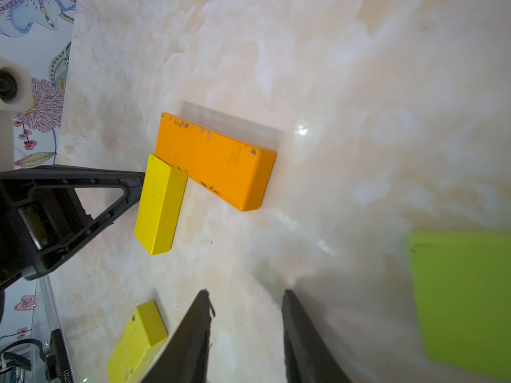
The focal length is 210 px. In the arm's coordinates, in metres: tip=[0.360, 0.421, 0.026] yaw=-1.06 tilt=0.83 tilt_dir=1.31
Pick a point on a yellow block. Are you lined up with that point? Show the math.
Yellow block: at (165, 180)
Where the gripper would land if it went straight down: (266, 298)
Offset right in the image ≈ -0.065 m
Offset up in the image ≈ 0.057 m
Image right, in the arm's axes = (cos(yaw), sin(yaw)) = (cos(-1.06), sin(-1.06)) = (0.489, -0.872)
Image up, in the arm's axes = (-sin(yaw), cos(yaw)) = (0.872, 0.489)
Move = offset right * image right + offset up * image up = -0.065 * (0.489, -0.872) + 0.057 * (0.872, 0.489) = (0.018, 0.085) m
Target = tip + move = (0.360, 0.421) + (0.018, 0.085) = (0.378, 0.506) m
Distance to move = sqrt(0.018^2 + 0.085^2) = 0.087 m
Lined up (within 0.02 m)? 0.087 >= 0.02, so no
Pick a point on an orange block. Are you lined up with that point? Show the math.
Orange block: at (231, 166)
Where the gripper would land if it went straight down: (266, 298)
Offset right in the image ≈ -0.009 m
Offset up in the image ≈ 0.060 m
Image right, in the arm's axes = (cos(yaw), sin(yaw)) = (cos(-1.06), sin(-1.06)) = (0.489, -0.872)
Image up, in the arm's axes = (-sin(yaw), cos(yaw)) = (0.872, 0.489)
Move = offset right * image right + offset up * image up = -0.009 * (0.489, -0.872) + 0.060 * (0.872, 0.489) = (0.048, 0.037) m
Target = tip + move = (0.360, 0.421) + (0.048, 0.037) = (0.408, 0.458) m
Distance to move = sqrt(0.048^2 + 0.037^2) = 0.061 m
Lined up (within 0.02 m)? 0.061 >= 0.02, so no
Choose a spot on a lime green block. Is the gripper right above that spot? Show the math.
Lime green block: at (489, 277)
Where the gripper would land if it went straight down: (266, 298)
Offset right in the image ≈ 0.072 m
Offset up in the image ≈ 0.027 m
Image right, in the arm's axes = (cos(yaw), sin(yaw)) = (cos(-1.06), sin(-1.06)) = (0.489, -0.872)
Image up, in the arm's axes = (-sin(yaw), cos(yaw)) = (0.872, 0.489)
Move = offset right * image right + offset up * image up = 0.072 * (0.489, -0.872) + 0.027 * (0.872, 0.489) = (0.059, -0.050) m
Target = tip + move = (0.360, 0.421) + (0.059, -0.050) = (0.419, 0.371) m
Distance to move = sqrt(0.059^2 + (-0.050)^2) = 0.077 m
Lined up (within 0.02 m)? 0.077 >= 0.02, so no
